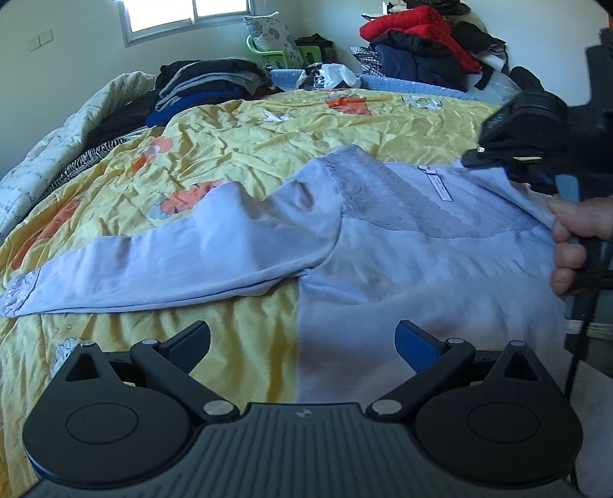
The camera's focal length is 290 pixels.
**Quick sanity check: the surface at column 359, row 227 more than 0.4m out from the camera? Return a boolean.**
False

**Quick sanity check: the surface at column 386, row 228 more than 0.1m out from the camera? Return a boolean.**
True

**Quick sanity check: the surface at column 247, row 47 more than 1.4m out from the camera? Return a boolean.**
True

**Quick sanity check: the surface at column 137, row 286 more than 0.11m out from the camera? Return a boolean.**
True

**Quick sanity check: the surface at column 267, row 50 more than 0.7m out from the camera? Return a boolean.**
True

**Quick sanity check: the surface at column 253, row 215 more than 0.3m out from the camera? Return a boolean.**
False

